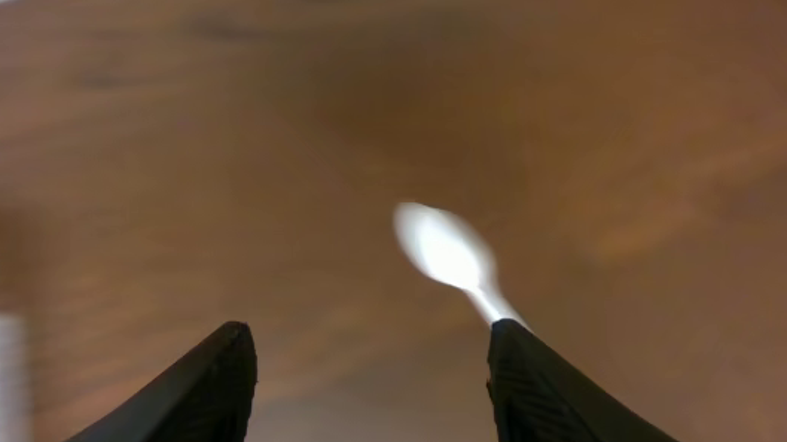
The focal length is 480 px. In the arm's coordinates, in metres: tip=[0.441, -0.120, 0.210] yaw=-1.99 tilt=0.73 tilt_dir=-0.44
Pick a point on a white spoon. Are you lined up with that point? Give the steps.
White spoon: at (445, 249)
Going straight down, the gripper lands at: (357, 340)
Error right in the image ≈ 0.058 m
Error up in the image ≈ 0.057 m
Image right, in the arm's axes = (cos(yaw), sin(yaw)) = (cos(-1.99), sin(-1.99)) = (-0.407, -0.913)
Image up, in the arm's axes = (-sin(yaw), cos(yaw)) = (0.913, -0.407)
Move = error right · image right + error up · image up = 0.058 · (-0.407, -0.913) + 0.057 · (0.913, -0.407) = (0.028, -0.076) m
Goal = tip + move = (0.441, -0.120) + (0.028, -0.076) = (0.469, -0.196) m
Distance to move = √(0.028² + (-0.076)²) = 0.081 m
Lined up (within 0.02 m)? 0.081 ≥ 0.02, so no
